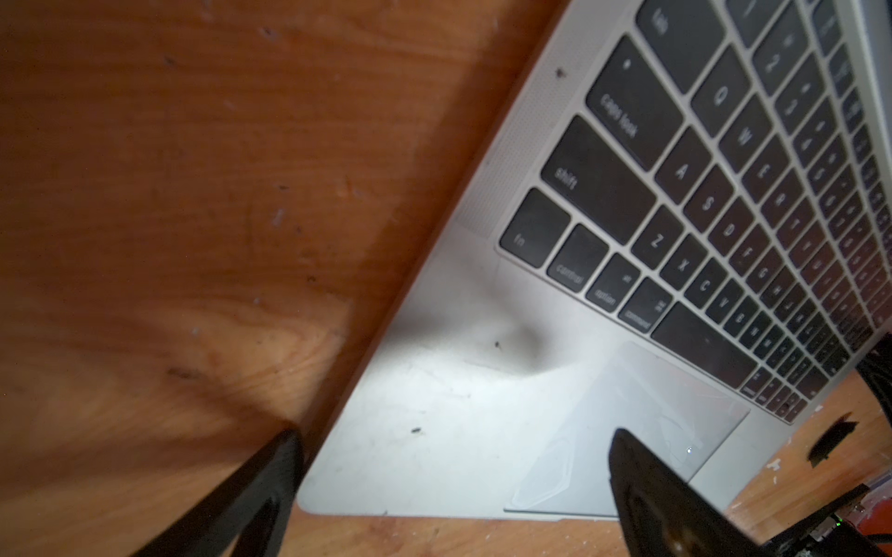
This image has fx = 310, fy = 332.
### How much does the wrist need to advance for the fingertips to be even with the slim silver-grey laptop?
3.2 cm.

### need to line up on the slim silver-grey laptop, how much each way
6.9 cm right and 3.5 cm up to line up with the slim silver-grey laptop.

